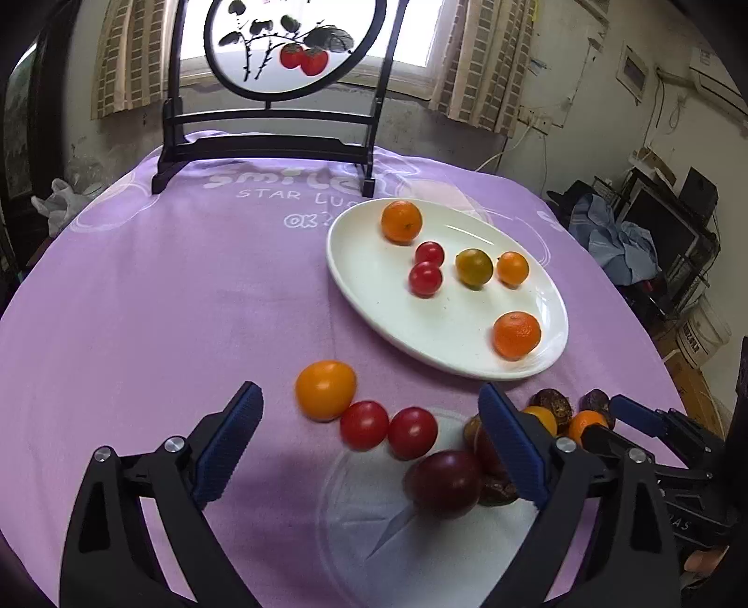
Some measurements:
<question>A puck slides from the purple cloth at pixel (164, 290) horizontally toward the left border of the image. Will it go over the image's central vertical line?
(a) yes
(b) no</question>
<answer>(b)</answer>
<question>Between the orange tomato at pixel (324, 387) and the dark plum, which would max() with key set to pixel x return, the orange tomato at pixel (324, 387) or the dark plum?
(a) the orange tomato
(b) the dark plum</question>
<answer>(b)</answer>
